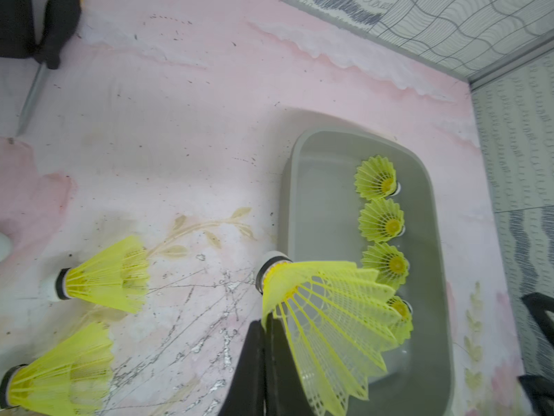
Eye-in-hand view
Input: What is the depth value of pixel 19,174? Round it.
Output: The distance between the lens and pixel 19,174 is 8in.
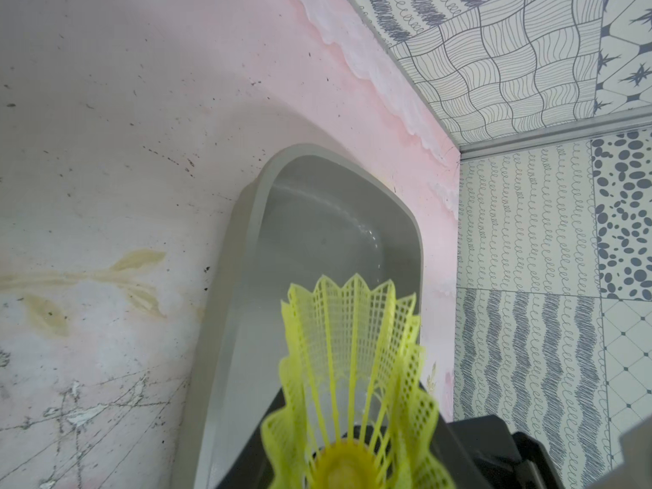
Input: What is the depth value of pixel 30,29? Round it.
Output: The distance between the lens and pixel 30,29 is 6in.
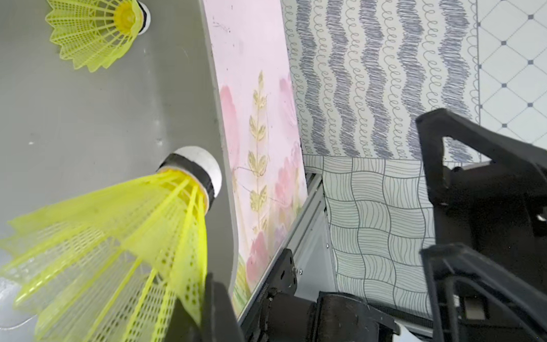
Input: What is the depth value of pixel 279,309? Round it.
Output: The distance between the lens and pixel 279,309 is 19in.
